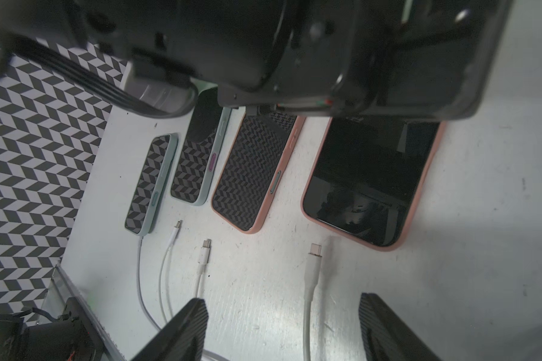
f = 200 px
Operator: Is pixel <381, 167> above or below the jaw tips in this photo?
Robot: In the photo, pixel <381, 167> is above the jaw tips.
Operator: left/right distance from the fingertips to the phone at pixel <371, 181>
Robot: Looks like 6.7 cm right.
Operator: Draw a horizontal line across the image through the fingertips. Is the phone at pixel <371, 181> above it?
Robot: Yes.
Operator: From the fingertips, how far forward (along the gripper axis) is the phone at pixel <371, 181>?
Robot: Something like 5.9 cm.
